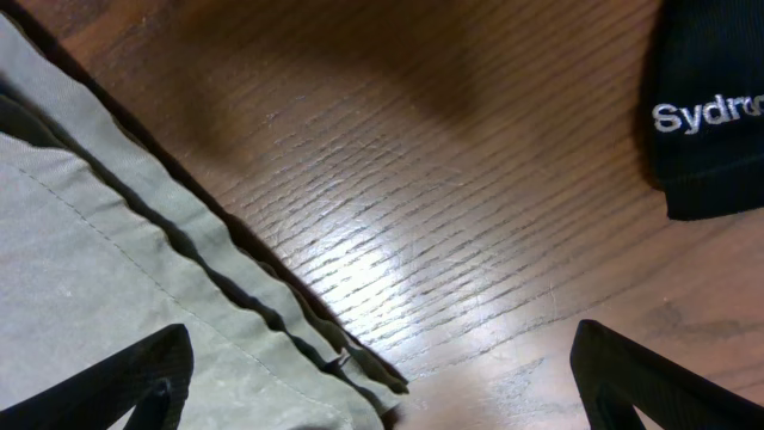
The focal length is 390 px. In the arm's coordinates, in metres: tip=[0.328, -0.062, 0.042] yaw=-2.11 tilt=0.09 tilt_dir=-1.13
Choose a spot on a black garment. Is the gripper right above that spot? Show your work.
Black garment: at (707, 106)
Going straight down, the gripper lands at: (371, 255)
Offset right in the image ≈ 0.107 m
Offset up in the image ≈ 0.056 m
Image right, in the arm's axes = (cos(yaw), sin(yaw)) = (cos(-2.11), sin(-2.11)) = (-0.513, -0.858)
Image up, in the arm's axes = (-sin(yaw), cos(yaw)) = (0.858, -0.513)
Move = offset right × image right + offset up × image up = 0.107 × (-0.513, -0.858) + 0.056 × (0.858, -0.513) = (-0.007, -0.121) m
New position = tip + move = (0.328, -0.062) + (-0.007, -0.121) = (0.321, -0.183) m
Distance to move = √((-0.007)² + (-0.121)²) = 0.121 m
Lined up (within 0.02 m)? 0.121 ≥ 0.02, so no
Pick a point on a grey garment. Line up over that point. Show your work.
Grey garment: at (51, 96)
Going straight down, the gripper lands at: (371, 255)
Offset right in the image ≈ -0.100 m
Offset up in the image ≈ 0.059 m
Image right, in the arm's axes = (cos(yaw), sin(yaw)) = (cos(-2.11), sin(-2.11)) = (-0.513, -0.858)
Image up, in the arm's axes = (-sin(yaw), cos(yaw)) = (0.858, -0.513)
Move = offset right × image right + offset up × image up = -0.100 × (-0.513, -0.858) + 0.059 × (0.858, -0.513) = (0.102, 0.056) m
New position = tip + move = (0.328, -0.062) + (0.102, 0.056) = (0.430, -0.006) m
Distance to move = √(0.102² + 0.056²) = 0.116 m
Lined up already (within 0.02 m)? 0.116 ≥ 0.02, so no
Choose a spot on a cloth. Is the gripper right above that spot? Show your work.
Cloth: at (123, 262)
Going straight down, the gripper lands at: (371, 255)
Offset right in the image ≈ -0.093 m
Offset up in the image ≈ -0.001 m
Image right, in the arm's axes = (cos(yaw), sin(yaw)) = (cos(-2.11), sin(-2.11)) = (-0.513, -0.858)
Image up, in the arm's axes = (-sin(yaw), cos(yaw)) = (0.858, -0.513)
Move = offset right × image right + offset up × image up = -0.093 × (-0.513, -0.858) + (-0.001) × (0.858, -0.513) = (0.047, 0.080) m
New position = tip + move = (0.328, -0.062) + (0.047, 0.080) = (0.375, 0.018) m
Distance to move = √(0.047² + 0.080²) = 0.093 m
Lined up (within 0.02 m)? 0.093 ≥ 0.02, so no
